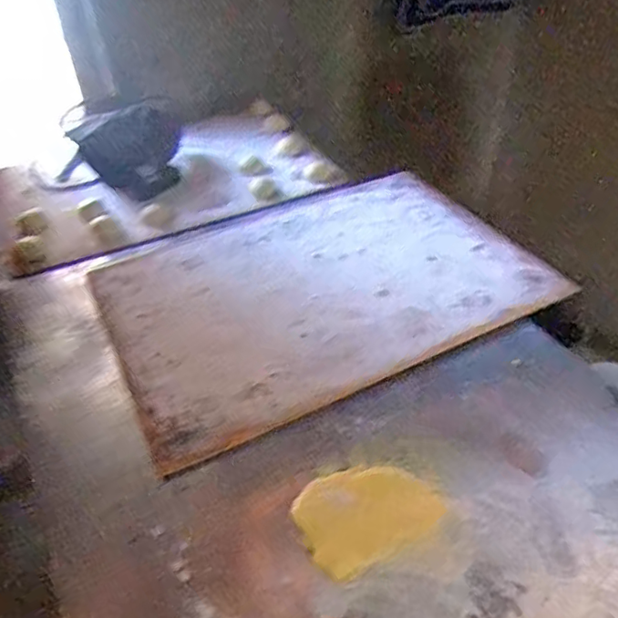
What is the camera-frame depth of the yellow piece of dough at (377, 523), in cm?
58.4
